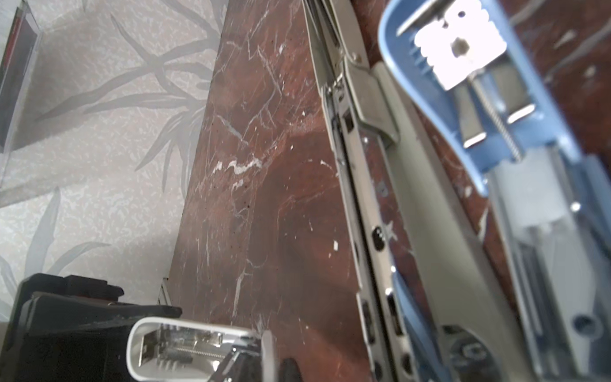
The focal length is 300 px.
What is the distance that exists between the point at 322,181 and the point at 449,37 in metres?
0.112

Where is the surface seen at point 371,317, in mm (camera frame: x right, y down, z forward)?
(21, 39, 101)

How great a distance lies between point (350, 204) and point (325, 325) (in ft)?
0.236

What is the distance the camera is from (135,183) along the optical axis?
0.615 m

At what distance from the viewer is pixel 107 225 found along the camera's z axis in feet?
1.936

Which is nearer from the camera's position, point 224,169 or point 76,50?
point 224,169

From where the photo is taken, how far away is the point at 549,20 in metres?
0.109

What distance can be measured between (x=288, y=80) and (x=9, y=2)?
0.516 m

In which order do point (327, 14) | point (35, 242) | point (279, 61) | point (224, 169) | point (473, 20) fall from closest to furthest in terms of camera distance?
point (473, 20) → point (327, 14) → point (279, 61) → point (224, 169) → point (35, 242)

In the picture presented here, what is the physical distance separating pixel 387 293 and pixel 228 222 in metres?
0.266

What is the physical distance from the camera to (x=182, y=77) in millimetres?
660

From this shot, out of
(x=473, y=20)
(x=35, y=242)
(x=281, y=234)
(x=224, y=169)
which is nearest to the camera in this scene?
(x=473, y=20)

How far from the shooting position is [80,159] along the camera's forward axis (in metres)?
0.561

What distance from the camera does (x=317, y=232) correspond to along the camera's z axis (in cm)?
18.7

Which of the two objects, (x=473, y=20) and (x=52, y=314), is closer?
(x=473, y=20)

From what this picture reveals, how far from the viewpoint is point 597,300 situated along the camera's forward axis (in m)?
0.070

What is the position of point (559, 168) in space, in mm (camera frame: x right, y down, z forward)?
(61, -5, 82)

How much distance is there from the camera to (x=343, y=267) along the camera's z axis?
0.526 ft

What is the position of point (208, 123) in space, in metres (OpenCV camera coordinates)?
(-0.191, -0.121, 0.560)

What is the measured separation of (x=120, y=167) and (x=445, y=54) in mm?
671

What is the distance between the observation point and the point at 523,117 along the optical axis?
0.087 metres

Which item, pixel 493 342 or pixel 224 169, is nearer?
pixel 493 342
